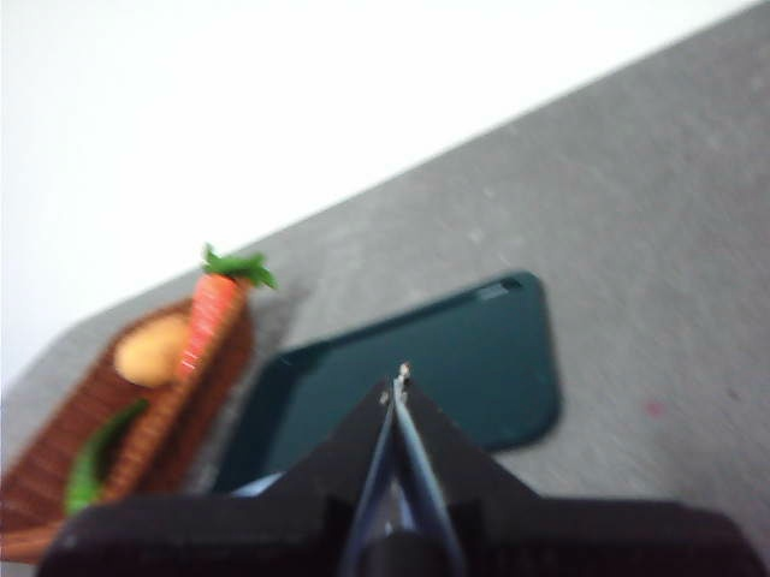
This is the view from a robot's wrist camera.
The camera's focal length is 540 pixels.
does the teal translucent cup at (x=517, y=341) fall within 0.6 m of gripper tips I don't see the teal translucent cup anywhere in the frame.
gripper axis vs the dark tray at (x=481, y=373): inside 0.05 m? No
